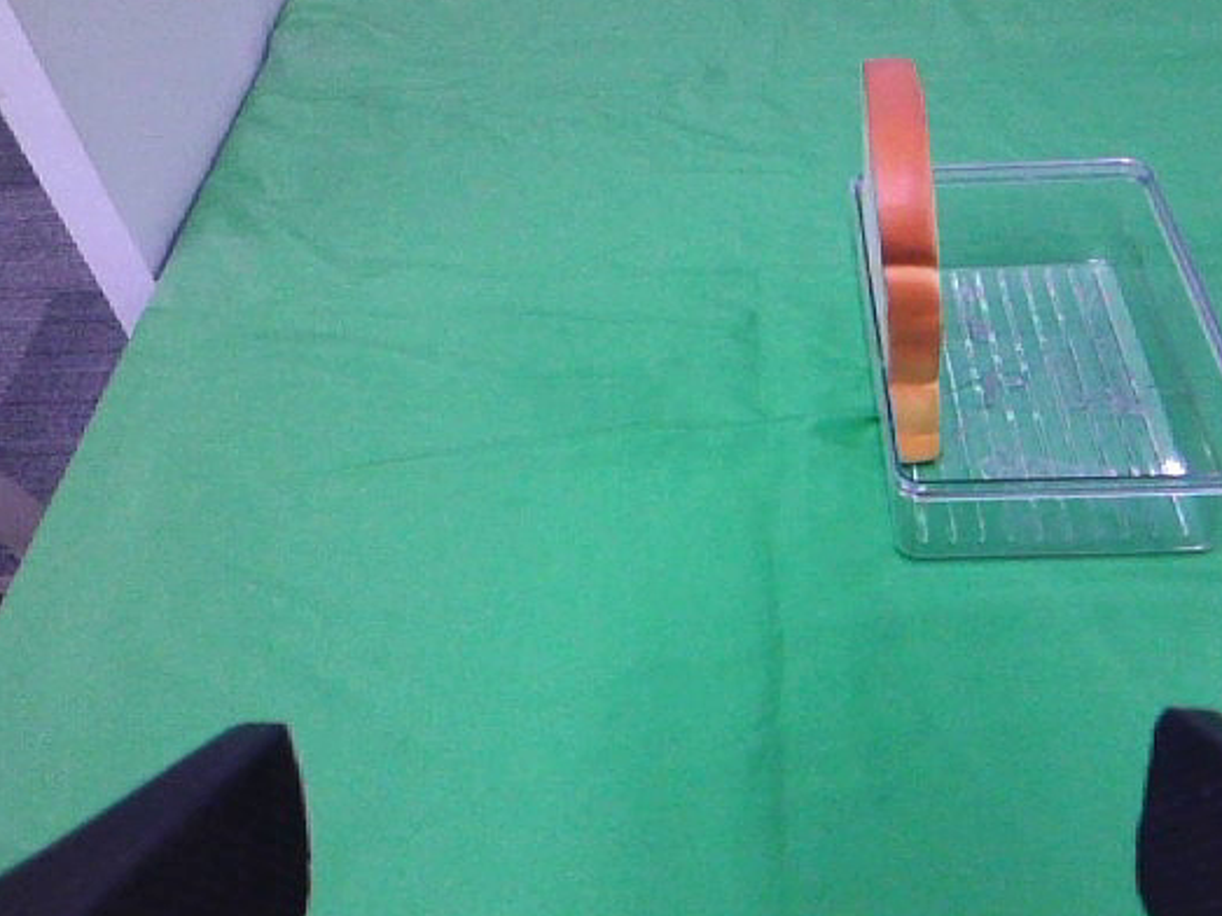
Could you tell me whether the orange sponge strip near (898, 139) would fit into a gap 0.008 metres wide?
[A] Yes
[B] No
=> B
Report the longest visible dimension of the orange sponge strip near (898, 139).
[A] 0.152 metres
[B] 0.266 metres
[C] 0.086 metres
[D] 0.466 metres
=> A
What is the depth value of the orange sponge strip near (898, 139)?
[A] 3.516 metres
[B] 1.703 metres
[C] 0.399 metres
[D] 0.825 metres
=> C
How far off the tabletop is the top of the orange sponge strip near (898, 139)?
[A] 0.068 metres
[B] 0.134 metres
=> B
